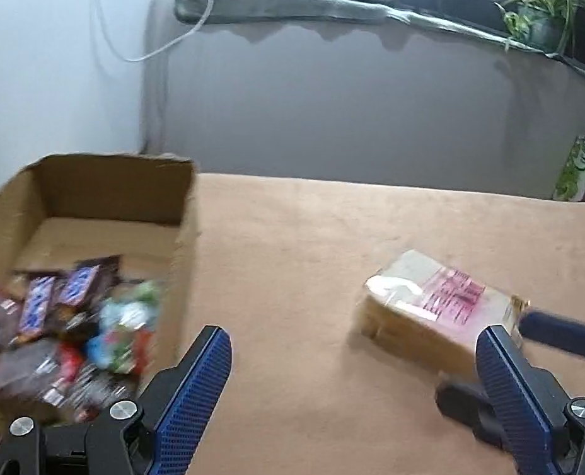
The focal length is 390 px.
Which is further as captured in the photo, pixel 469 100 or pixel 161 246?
pixel 469 100

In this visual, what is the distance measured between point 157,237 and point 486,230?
33.3cm

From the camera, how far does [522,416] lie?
71mm

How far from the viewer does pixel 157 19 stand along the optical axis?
0.638 m

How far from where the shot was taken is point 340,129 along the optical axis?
817 mm

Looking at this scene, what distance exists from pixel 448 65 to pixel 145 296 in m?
0.780

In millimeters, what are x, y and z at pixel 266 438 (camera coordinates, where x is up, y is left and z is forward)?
(-110, 18, 193)

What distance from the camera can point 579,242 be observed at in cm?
38.9

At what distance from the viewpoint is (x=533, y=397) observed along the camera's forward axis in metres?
0.070

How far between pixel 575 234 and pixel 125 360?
1.673ft

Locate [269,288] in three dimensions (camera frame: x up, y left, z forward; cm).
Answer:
(-3.8, 1.8, 28.9)

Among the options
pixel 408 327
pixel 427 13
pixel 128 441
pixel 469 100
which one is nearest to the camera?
pixel 128 441

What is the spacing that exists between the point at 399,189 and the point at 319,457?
1.071ft

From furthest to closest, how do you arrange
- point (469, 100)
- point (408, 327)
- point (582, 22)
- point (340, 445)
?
point (582, 22)
point (469, 100)
point (408, 327)
point (340, 445)

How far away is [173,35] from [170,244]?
548 millimetres

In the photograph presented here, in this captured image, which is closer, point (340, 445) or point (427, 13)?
point (340, 445)

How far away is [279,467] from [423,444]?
0.274 feet

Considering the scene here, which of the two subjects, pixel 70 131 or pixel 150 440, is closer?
pixel 150 440

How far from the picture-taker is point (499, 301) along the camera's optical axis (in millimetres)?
252

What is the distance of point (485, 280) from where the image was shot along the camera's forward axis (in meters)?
0.319

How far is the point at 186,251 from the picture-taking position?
0.248 m

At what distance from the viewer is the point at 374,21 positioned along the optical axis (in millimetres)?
686

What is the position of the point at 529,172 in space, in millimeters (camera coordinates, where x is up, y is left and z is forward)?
(182, -661, 933)
